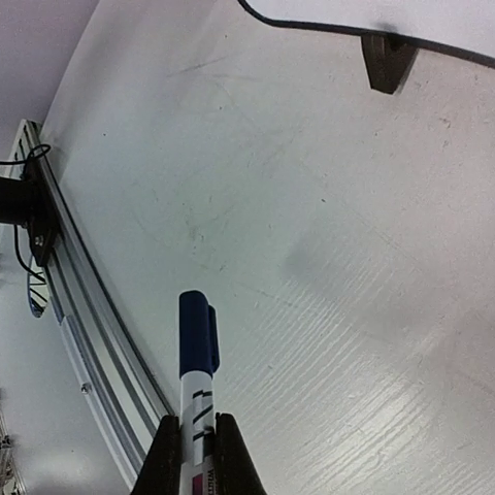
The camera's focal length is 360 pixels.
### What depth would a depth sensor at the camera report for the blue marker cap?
Approximately 12.2 centimeters

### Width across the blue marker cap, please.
Approximately 1.4 centimeters

